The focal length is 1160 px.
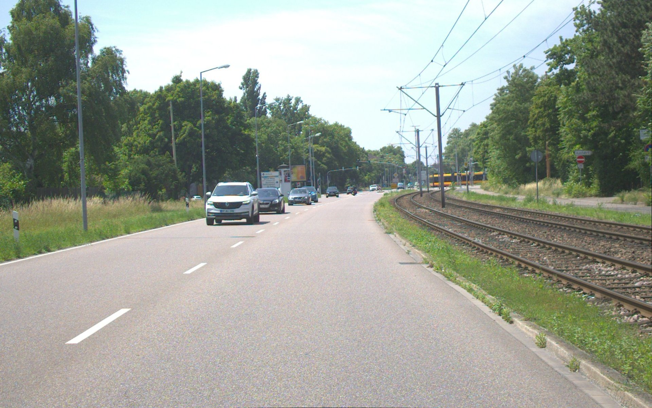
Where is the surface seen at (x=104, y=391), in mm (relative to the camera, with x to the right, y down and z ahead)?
(-1608, 1390, 8521)

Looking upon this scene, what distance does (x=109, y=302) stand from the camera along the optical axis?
15.0m

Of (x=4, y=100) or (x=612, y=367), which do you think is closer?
(x=612, y=367)

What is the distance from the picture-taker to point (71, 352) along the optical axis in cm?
1057

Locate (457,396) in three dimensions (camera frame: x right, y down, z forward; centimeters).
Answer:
(96, 139, 830)

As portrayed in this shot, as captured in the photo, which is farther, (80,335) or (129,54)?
(129,54)

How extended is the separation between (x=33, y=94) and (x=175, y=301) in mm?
58273

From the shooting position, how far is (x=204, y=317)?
13117 millimetres

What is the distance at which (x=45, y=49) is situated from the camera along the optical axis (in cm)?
7070

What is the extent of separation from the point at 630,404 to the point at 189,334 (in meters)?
5.16

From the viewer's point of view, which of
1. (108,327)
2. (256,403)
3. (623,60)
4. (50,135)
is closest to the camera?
(256,403)

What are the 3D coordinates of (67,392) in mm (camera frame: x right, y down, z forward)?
(-1863, 1390, 8459)

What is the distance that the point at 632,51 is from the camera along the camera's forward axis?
196ft

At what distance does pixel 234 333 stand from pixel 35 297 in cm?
516

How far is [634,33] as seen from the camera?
60.4 m

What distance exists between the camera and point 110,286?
1748 cm

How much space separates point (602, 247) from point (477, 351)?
15.2m

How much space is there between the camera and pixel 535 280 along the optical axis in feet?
55.5

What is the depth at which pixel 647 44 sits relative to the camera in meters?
60.6

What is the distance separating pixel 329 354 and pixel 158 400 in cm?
242

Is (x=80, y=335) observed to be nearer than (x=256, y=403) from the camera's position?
No

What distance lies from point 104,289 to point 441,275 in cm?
552

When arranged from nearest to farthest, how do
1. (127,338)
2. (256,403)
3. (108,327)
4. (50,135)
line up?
(256,403)
(127,338)
(108,327)
(50,135)
